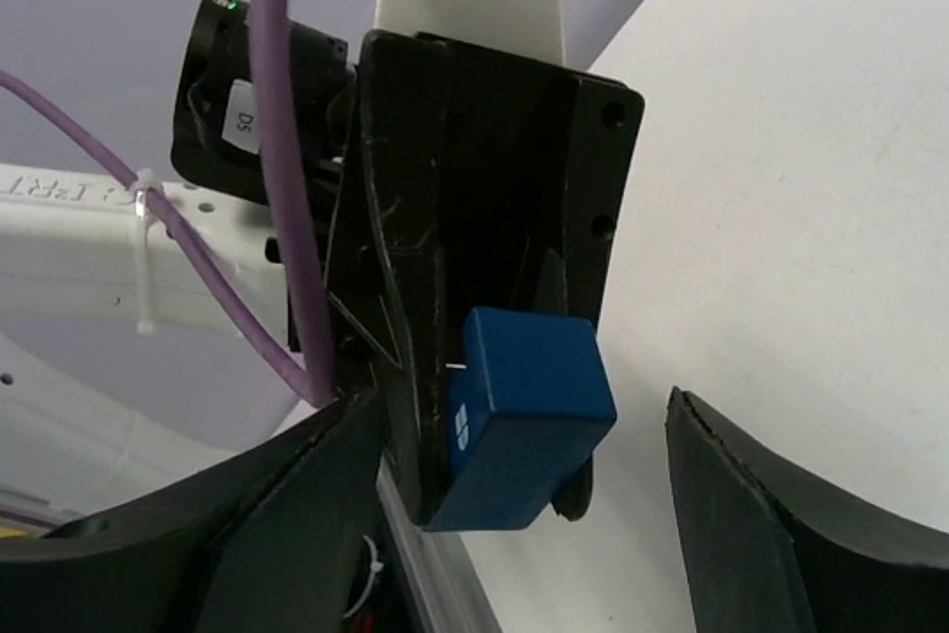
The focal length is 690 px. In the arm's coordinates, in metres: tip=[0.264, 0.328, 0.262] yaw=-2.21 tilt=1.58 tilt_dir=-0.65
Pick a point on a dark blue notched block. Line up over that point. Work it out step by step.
Dark blue notched block: at (531, 398)
Where the gripper would land: (524, 407)
Error right in the picture ≈ 0.005 m
Error up in the picture ≈ -0.001 m
Picture right, in the arm's axes = (cos(yaw), sin(yaw)) = (cos(-2.21), sin(-2.21)) = (-0.597, -0.803)
Picture up, in the arm's axes = (-sin(yaw), cos(yaw)) = (0.803, -0.597)
Move = error right × picture right + error up × picture up = 0.005 × (-0.597, -0.803) + (-0.001) × (0.803, -0.597) = (-0.004, -0.003) m
Goal = tip + move = (0.264, 0.328) + (-0.004, -0.003) = (0.260, 0.325) m
Distance to move = √((-0.004)² + (-0.003)²) = 0.005 m
Lined up already (within 0.02 m)? 0.005 < 0.02, so yes
